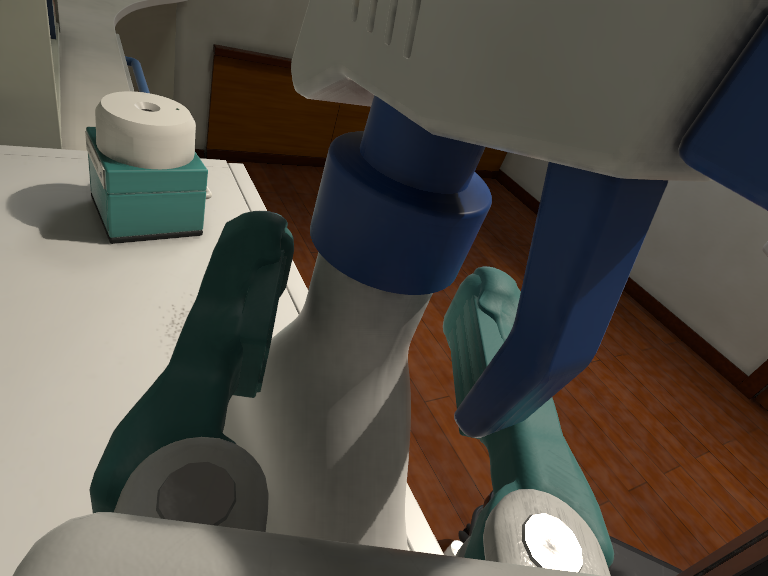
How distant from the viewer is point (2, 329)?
296mm

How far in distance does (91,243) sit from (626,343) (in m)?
2.100

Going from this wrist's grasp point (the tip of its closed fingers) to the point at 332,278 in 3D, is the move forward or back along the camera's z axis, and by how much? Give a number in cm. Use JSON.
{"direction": "back", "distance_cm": 2.6}

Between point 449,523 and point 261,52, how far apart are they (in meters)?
1.914

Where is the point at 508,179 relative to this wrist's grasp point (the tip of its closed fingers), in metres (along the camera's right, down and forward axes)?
(0.790, -0.684, 2.897)

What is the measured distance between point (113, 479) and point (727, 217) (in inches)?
97.21

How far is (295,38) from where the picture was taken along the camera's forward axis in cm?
204.4

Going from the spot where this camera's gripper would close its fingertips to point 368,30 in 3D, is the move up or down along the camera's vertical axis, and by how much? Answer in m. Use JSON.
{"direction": "up", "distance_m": 0.040}

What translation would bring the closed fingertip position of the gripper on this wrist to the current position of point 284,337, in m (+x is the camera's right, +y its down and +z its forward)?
(-0.022, 0.015, -0.004)

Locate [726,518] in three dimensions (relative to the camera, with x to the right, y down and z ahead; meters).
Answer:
(1.029, 0.692, 1.434)

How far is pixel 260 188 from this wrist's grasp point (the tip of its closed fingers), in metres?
2.128

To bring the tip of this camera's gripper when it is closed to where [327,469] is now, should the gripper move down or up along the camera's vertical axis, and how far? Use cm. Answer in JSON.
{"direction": "down", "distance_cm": 4.5}

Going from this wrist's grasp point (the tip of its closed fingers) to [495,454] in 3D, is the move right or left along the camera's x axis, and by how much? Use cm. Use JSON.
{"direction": "right", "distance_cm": 2.4}

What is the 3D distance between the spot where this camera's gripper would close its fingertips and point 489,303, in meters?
0.030

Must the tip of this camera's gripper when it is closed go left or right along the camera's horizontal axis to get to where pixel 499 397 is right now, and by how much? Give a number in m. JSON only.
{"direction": "right", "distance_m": 0.020}

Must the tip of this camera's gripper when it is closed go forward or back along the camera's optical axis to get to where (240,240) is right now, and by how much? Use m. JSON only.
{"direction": "back", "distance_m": 0.021}

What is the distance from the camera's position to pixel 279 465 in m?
0.117

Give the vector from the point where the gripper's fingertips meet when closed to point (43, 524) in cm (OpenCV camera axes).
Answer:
(-15.7, 11.3, 10.1)

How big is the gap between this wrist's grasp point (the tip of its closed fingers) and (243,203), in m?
0.402

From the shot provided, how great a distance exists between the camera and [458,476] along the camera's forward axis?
1269mm
